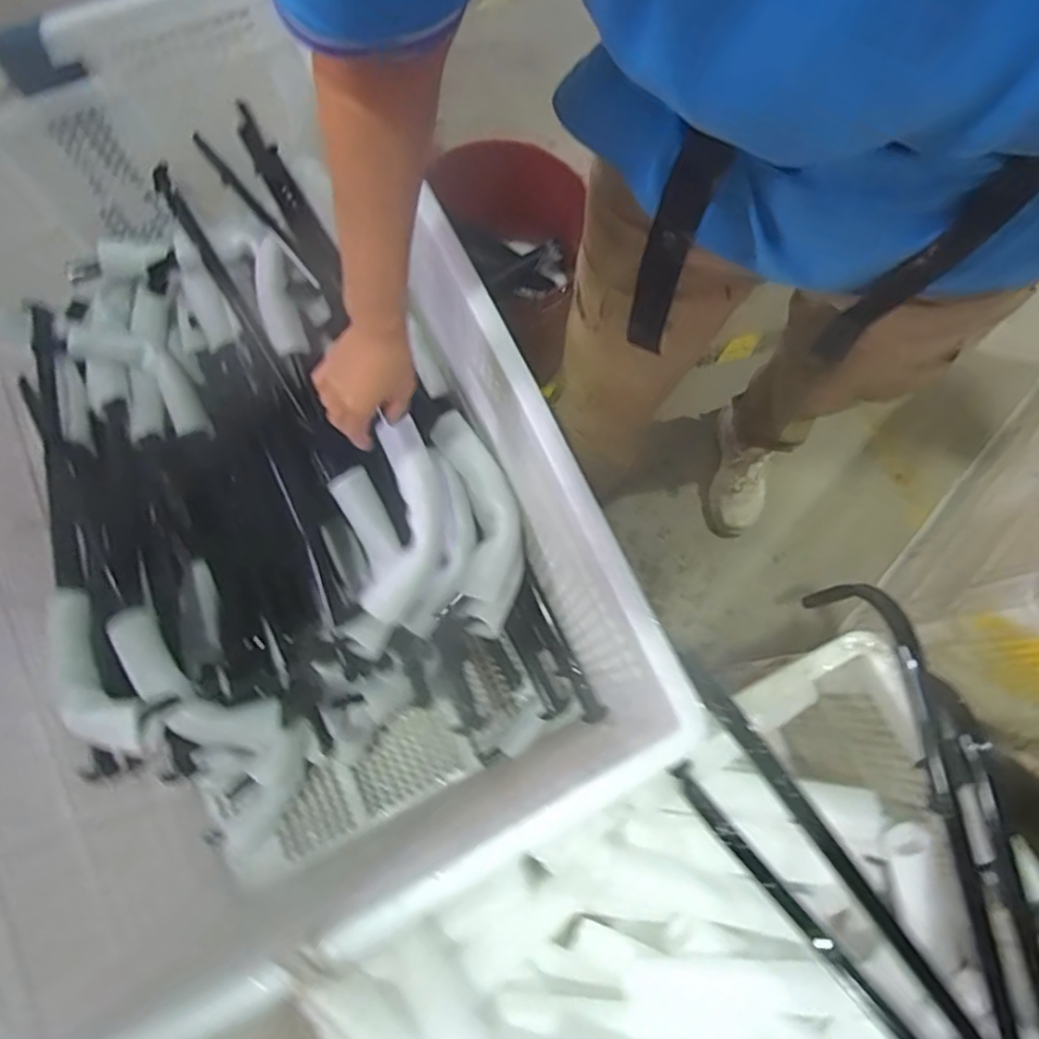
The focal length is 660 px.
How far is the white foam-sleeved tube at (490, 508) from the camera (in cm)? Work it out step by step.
Edges: (453, 409), (491, 638)
Real size ≈ 30.7 cm
Size in pixels = √((491 − 453)² + (638 − 409)²) = 232 px
Distance from the camera = focal length × real size / size in pixels = 660 × 30.7 / 232 = 87.3 cm
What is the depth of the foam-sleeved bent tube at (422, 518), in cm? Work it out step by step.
Edges: (409, 415), (368, 660)
Real size ≈ 30.7 cm
Size in pixels = √((409 − 368)² + (660 − 415)²) = 248 px
Distance from the camera = focal length × real size / size in pixels = 660 × 30.7 / 248 = 81.7 cm
